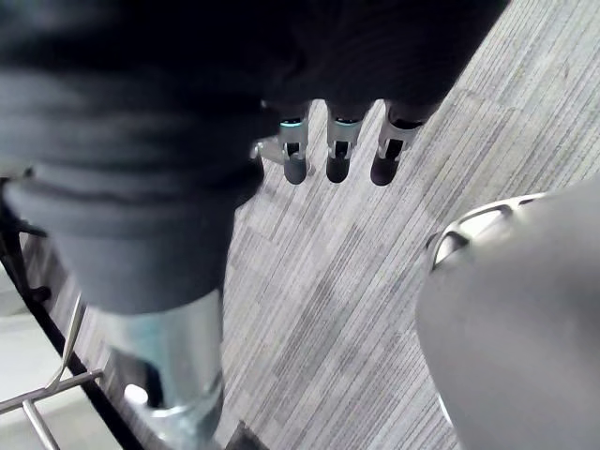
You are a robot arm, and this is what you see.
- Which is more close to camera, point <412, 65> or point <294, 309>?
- point <412, 65>
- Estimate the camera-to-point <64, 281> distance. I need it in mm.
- roughly 1050 mm
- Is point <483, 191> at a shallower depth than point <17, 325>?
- yes
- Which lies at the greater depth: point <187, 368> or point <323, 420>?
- point <323, 420>
